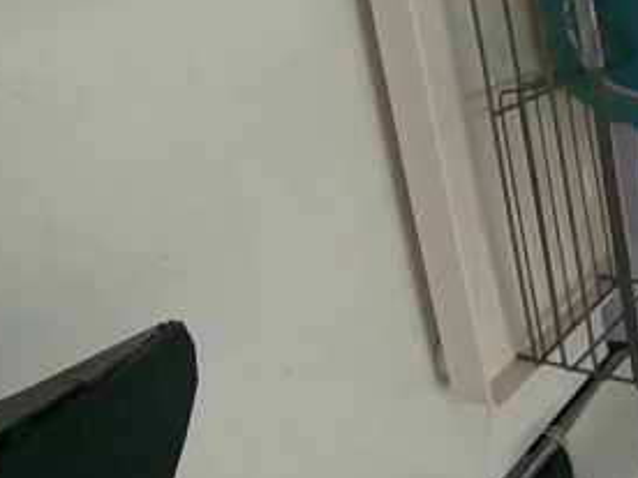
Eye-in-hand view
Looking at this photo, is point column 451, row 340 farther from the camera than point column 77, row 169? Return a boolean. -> true
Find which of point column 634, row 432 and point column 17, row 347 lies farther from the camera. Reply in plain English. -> Farther: point column 634, row 432
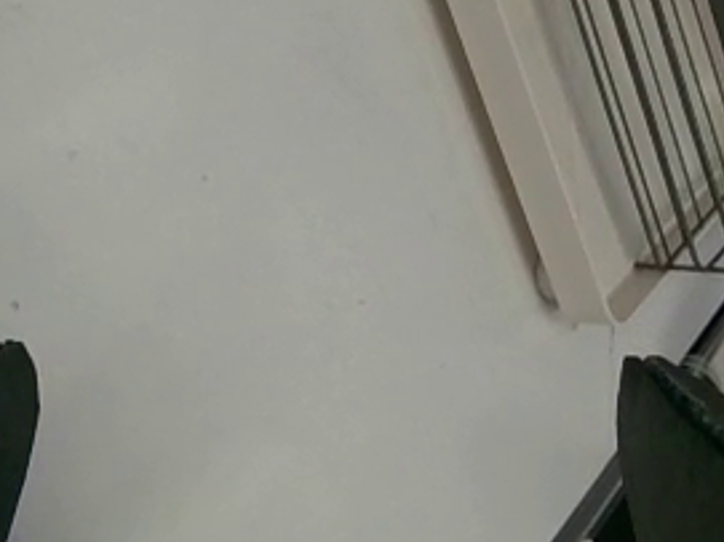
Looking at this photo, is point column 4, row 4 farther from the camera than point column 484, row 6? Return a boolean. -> false
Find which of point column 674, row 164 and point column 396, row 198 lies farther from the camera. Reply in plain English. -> Farther: point column 674, row 164
